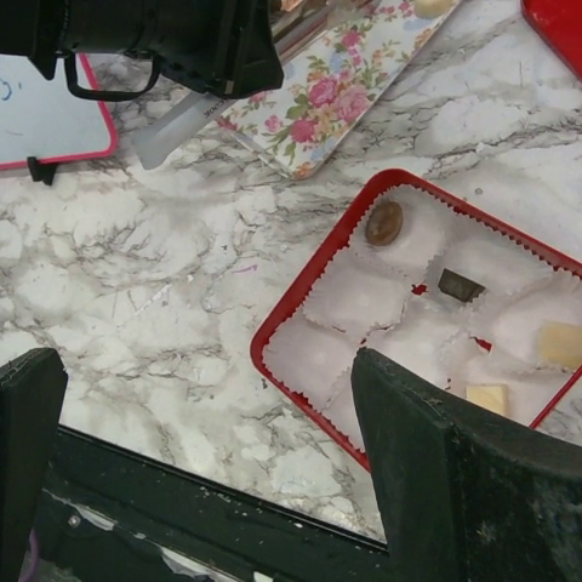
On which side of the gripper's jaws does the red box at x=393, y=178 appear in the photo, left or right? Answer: Right
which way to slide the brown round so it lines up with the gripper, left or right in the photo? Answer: Left
